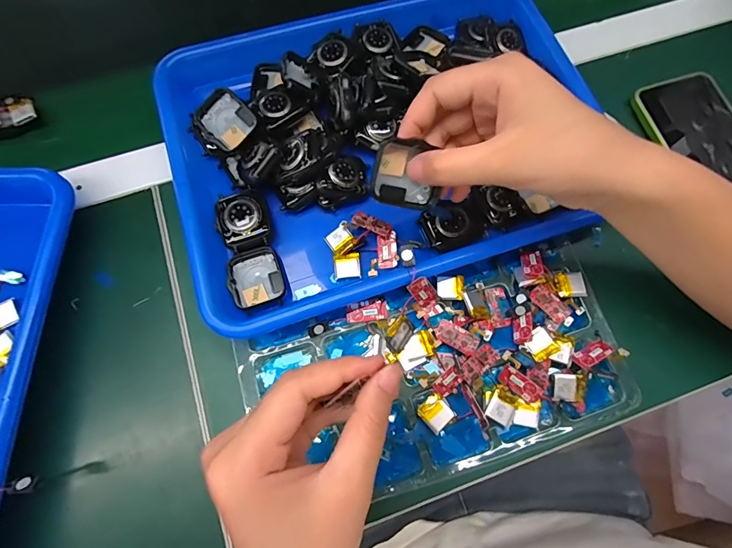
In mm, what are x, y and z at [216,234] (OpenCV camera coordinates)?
(-105, -29, 297)

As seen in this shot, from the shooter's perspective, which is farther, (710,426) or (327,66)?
(710,426)

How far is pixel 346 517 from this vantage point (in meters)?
0.17

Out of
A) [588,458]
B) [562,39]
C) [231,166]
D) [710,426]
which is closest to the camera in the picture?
[231,166]

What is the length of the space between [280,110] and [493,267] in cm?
20.3

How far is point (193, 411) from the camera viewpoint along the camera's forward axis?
0.963ft

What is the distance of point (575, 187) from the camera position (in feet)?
0.65

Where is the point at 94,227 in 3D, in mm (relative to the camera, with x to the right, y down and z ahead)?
(-211, -37, 331)

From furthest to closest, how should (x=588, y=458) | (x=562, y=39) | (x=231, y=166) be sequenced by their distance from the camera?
(x=588, y=458) > (x=562, y=39) > (x=231, y=166)

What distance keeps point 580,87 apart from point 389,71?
153 millimetres

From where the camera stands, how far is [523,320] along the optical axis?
288 millimetres

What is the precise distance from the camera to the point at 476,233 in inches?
11.89

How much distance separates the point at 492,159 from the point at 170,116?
0.25 meters

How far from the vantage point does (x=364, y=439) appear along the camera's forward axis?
17.4cm

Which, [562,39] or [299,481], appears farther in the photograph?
[562,39]

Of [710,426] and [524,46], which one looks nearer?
[524,46]

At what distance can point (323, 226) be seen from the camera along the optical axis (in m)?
0.32

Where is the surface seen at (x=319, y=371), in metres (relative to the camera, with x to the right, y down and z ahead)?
(-0.019, 0.041, 0.175)

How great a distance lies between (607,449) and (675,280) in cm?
27.8

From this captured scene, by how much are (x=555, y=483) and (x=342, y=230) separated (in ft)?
1.17

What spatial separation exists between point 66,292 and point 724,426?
75.2 centimetres

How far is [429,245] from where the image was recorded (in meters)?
0.30

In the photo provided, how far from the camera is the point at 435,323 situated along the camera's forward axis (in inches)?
11.16
